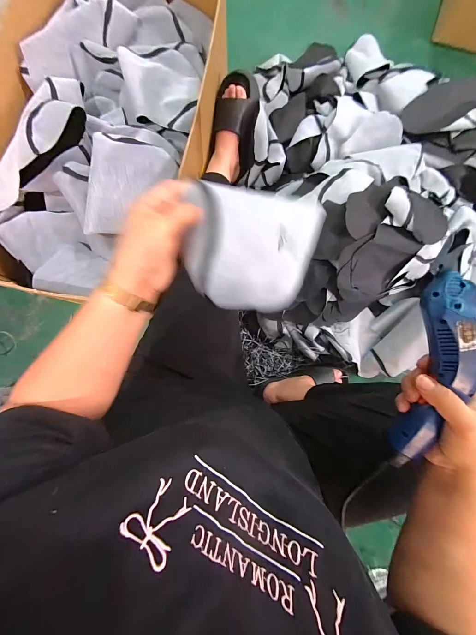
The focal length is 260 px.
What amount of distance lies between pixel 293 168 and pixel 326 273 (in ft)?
1.041

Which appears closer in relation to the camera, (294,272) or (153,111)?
(294,272)

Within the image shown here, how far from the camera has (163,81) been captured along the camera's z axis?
619mm

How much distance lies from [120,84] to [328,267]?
24.78 inches

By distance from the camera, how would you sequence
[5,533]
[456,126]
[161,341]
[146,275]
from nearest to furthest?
[5,533]
[146,275]
[161,341]
[456,126]

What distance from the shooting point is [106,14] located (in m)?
0.583

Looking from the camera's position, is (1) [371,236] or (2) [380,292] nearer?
(1) [371,236]

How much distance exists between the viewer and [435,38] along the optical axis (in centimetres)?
85.0

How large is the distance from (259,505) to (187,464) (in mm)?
74

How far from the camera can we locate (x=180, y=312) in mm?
529

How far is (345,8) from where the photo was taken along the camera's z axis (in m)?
0.879

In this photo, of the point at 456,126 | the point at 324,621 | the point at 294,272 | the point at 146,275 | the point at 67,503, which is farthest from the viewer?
the point at 456,126

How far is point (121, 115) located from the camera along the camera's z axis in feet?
1.986

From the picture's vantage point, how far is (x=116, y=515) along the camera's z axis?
162 millimetres

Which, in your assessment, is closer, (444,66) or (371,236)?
(371,236)

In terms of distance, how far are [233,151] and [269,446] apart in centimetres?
71.3

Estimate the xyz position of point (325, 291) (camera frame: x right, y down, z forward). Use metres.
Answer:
(0.214, -0.062, 0.634)

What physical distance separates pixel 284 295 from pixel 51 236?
0.547 meters

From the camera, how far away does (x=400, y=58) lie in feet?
2.864

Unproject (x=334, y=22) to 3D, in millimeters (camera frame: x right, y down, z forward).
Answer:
(328, -1000, 884)

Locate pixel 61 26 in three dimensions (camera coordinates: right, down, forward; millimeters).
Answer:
(-385, -632, 567)

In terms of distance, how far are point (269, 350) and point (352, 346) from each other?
0.734 ft

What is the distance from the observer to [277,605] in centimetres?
17.6
